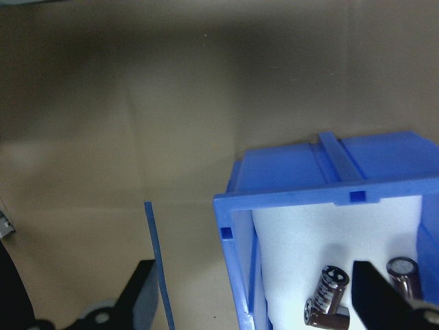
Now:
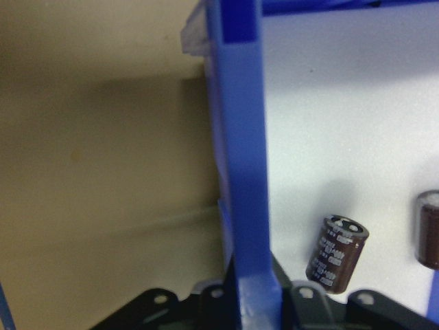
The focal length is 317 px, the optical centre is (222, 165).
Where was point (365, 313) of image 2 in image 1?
on the gripper
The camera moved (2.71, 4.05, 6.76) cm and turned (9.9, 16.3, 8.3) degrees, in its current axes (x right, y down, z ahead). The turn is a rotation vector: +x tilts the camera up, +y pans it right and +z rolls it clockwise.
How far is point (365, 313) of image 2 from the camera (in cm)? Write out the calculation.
Match in image 1: it moves with the camera, so can't triangulate
Depth ~ 10.1 cm
